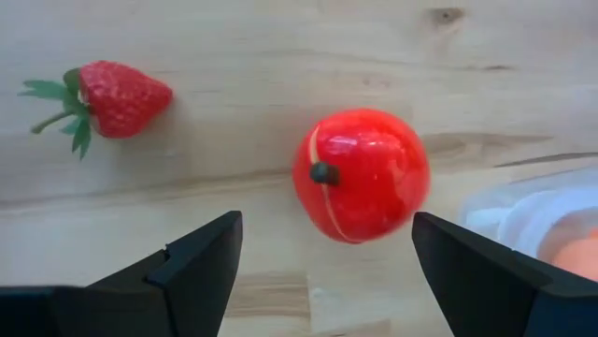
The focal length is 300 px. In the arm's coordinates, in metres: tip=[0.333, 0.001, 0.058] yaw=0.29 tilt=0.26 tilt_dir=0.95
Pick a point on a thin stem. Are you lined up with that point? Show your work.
Thin stem: pixel (35, 130)
Where the gripper would land: (320, 213)
Error right in the image ≈ -0.124 m
Error up in the image ≈ 0.033 m
Image right, in the arm's axes = (cos(yaw), sin(yaw)) = (cos(0.29), sin(0.29)) = (0.958, 0.286)
Image up, in the arm's axes = (-sin(yaw), cos(yaw)) = (-0.286, 0.958)
Move = error right * image right + error up * image up = -0.124 * (0.958, 0.286) + 0.033 * (-0.286, 0.958) = (-0.128, -0.004) m
New position = tip + move = (0.333, 0.001) + (-0.128, -0.004) = (0.205, -0.003) m
Distance to move = sqrt((-0.128)^2 + (-0.004)^2) = 0.128 m
Lined up (within 0.02 m)? 0.128 >= 0.02, so no
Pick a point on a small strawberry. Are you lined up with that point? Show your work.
Small strawberry: pixel (125, 97)
Where the gripper would land: (320, 213)
Error right in the image ≈ -0.074 m
Error up in the image ≈ 0.046 m
Image right, in the arm's axes = (cos(yaw), sin(yaw)) = (cos(0.29), sin(0.29)) = (0.958, 0.286)
Image up, in the arm's axes = (-sin(yaw), cos(yaw)) = (-0.286, 0.958)
Move = error right * image right + error up * image up = -0.074 * (0.958, 0.286) + 0.046 * (-0.286, 0.958) = (-0.084, 0.023) m
New position = tip + move = (0.333, 0.001) + (-0.084, 0.023) = (0.249, 0.024) m
Distance to move = sqrt((-0.084)^2 + 0.023^2) = 0.087 m
Lined up (within 0.02 m)? 0.087 >= 0.02, so no
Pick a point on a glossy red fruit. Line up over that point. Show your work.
Glossy red fruit: pixel (360, 168)
Where the gripper would land: (320, 213)
Error right in the image ≈ 0.014 m
Error up in the image ≈ 0.019 m
Image right, in the arm's axes = (cos(yaw), sin(yaw)) = (cos(0.29), sin(0.29)) = (0.958, 0.286)
Image up, in the arm's axes = (-sin(yaw), cos(yaw)) = (-0.286, 0.958)
Move = error right * image right + error up * image up = 0.014 * (0.958, 0.286) + 0.019 * (-0.286, 0.958) = (0.008, 0.022) m
New position = tip + move = (0.333, 0.001) + (0.008, 0.022) = (0.341, 0.023) m
Distance to move = sqrt(0.008^2 + 0.022^2) = 0.023 m
Lined up before moving (within 0.02 m)? 0.023 >= 0.02, so no
